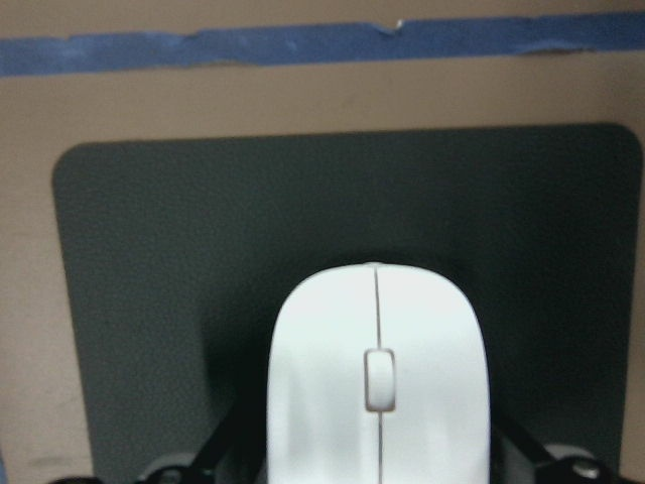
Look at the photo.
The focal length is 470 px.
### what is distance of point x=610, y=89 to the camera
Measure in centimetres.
13.1 cm.

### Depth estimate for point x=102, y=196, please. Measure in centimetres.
13.5 cm.

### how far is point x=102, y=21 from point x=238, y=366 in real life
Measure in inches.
4.1 in.

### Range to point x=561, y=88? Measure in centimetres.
13.1 cm.

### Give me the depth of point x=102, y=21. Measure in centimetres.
12.8 cm.

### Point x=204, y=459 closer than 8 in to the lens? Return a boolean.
True

